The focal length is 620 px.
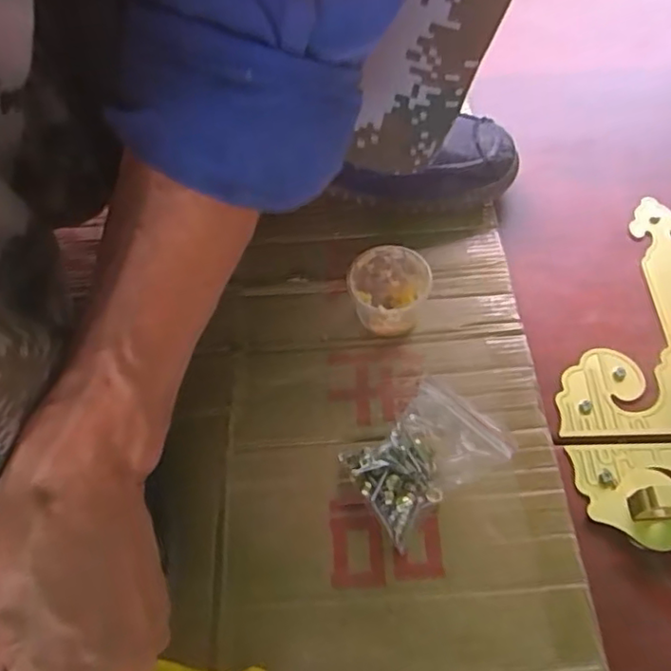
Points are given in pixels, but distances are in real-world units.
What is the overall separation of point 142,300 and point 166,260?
0.058 feet

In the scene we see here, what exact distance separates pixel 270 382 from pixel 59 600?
0.671 ft

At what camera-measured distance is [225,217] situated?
0.25 meters

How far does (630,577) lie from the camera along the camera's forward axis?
1.090ft

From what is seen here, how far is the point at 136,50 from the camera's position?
231mm

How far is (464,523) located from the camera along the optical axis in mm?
350

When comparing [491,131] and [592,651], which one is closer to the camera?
[592,651]

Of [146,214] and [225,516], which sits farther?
[225,516]

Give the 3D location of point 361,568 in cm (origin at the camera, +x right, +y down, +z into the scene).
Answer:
(1.4, 12.8, 34.3)

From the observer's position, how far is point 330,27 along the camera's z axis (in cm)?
22.0

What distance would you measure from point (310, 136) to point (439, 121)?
0.15 metres

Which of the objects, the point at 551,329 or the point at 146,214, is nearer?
the point at 146,214

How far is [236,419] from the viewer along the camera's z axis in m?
0.39

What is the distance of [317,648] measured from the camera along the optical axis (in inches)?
12.81

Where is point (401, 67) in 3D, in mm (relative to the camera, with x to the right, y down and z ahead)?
(38, -153, 355)

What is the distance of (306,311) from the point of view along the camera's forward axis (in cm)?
43.5

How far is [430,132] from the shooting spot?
379 millimetres

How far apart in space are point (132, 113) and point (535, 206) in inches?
13.69

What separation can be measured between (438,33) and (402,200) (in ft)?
0.49

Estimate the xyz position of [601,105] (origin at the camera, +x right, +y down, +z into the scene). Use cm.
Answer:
(23.4, -20.2, 54.4)

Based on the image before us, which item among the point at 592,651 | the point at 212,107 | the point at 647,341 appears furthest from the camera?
the point at 647,341

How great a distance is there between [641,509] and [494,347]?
0.420 ft

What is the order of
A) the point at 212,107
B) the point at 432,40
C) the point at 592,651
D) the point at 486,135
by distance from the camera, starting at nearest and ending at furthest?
the point at 212,107, the point at 592,651, the point at 432,40, the point at 486,135
